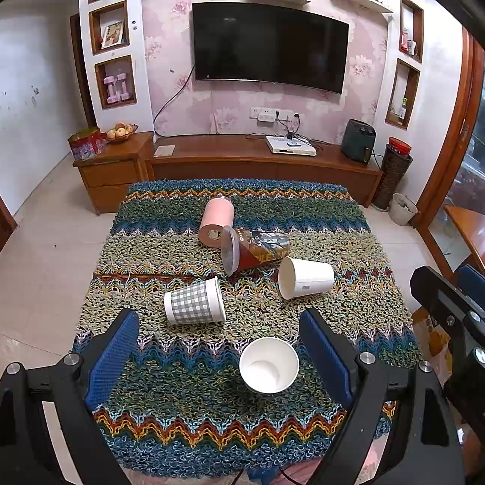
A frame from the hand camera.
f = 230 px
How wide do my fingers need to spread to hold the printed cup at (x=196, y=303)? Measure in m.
My estimate is 0.056 meters.
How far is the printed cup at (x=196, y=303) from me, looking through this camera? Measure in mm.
Approximately 318 millimeters.
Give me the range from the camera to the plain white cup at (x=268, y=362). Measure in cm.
About 30.7 centimeters from the camera.
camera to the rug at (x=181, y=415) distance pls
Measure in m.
I'd estimate 0.262 meters.
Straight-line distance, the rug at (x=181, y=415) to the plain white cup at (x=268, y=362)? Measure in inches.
Straight line: 5.9 inches.
